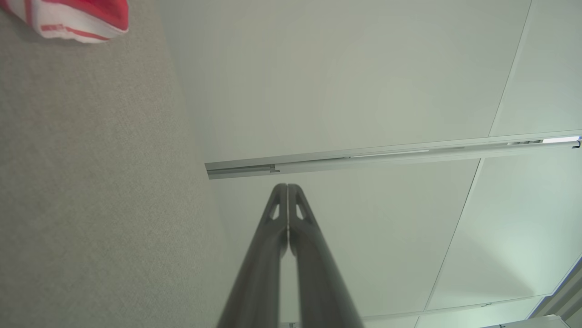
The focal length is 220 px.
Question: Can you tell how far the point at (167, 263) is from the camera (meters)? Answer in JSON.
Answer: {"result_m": 0.261}

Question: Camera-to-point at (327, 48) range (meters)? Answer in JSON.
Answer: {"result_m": 0.600}

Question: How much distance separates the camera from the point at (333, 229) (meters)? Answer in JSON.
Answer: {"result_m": 0.893}

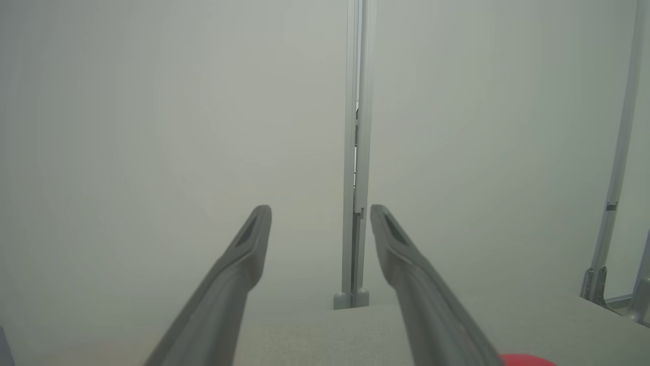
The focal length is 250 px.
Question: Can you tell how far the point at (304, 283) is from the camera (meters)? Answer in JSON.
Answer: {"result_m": 0.718}

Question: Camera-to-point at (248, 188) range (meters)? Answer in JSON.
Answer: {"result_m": 0.644}

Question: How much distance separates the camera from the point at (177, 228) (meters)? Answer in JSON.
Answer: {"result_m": 0.625}

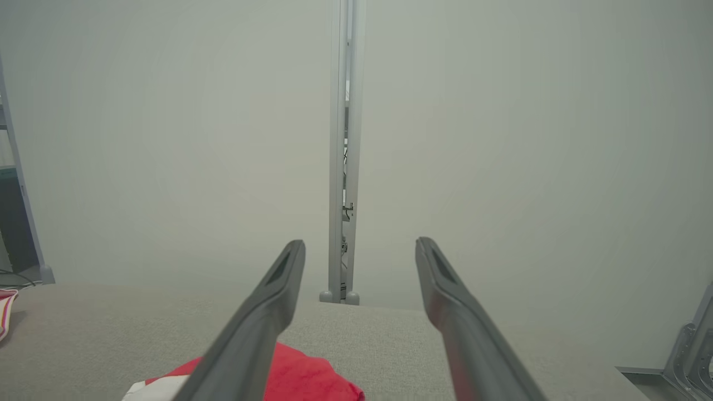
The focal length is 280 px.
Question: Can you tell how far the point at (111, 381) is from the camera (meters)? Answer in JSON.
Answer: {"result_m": 0.281}

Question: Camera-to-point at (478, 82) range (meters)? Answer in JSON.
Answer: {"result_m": 0.606}

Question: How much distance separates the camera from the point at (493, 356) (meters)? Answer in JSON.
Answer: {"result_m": 0.061}

